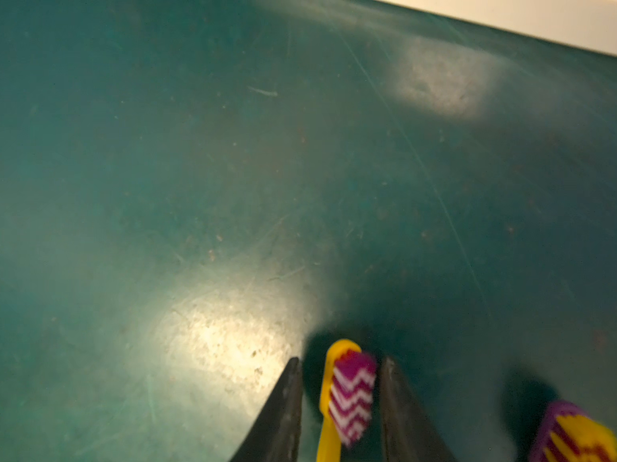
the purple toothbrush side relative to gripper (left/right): right
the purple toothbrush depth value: 7.7 centimetres
